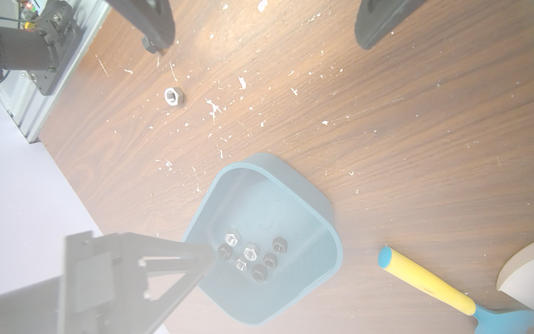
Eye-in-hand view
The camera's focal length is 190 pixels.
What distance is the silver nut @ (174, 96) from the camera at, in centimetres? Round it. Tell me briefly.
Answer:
Around 28 cm.
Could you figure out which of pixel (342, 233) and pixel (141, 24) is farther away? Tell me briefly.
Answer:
Pixel (342, 233), by depth.
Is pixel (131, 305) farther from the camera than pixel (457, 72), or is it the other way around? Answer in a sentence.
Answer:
I'd go with pixel (457, 72).
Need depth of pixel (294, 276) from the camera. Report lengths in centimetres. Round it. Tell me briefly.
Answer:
Somewhere near 28 cm.
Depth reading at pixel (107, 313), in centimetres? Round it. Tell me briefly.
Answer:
Depth: 12 cm.
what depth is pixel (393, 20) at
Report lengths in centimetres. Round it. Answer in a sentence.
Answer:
The depth is 7 cm.
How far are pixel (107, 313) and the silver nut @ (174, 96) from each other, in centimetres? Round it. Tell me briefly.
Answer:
Around 25 cm.
